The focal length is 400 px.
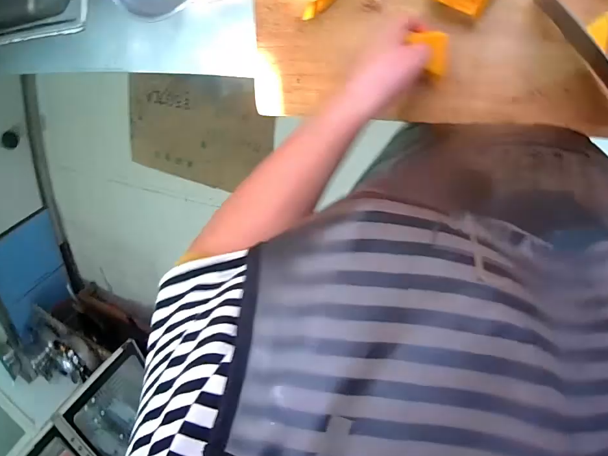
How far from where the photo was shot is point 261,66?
513 mm

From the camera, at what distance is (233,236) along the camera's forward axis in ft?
1.078

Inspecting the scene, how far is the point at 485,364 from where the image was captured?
14.5 cm

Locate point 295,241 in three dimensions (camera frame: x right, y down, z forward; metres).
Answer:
(-0.004, 0.007, 0.206)

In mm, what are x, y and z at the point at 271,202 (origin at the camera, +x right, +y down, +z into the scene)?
(-26, -20, 323)

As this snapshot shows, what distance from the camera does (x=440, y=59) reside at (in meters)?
0.384

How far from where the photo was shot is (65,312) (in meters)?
2.085

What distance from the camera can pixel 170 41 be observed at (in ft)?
1.835

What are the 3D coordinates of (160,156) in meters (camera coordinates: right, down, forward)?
(-0.656, -0.300, 1.713)

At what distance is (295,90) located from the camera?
1.677ft

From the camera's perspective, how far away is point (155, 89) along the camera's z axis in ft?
4.982

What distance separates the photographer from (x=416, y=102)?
0.448 metres

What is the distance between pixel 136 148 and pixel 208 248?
1.626 metres
